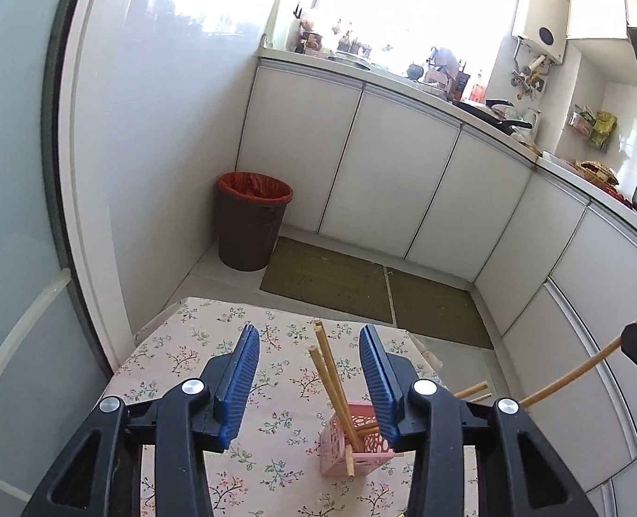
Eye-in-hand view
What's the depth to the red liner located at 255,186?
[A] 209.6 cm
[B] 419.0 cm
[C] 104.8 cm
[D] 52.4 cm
C
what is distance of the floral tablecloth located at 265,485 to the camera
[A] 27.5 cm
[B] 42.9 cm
A
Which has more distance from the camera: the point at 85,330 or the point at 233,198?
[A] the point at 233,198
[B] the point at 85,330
A
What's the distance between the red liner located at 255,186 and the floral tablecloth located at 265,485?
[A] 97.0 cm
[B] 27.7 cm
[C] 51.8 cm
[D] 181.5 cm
A
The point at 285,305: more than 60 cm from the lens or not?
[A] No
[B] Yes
B
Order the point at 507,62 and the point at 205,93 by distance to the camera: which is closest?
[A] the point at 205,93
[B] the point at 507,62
A
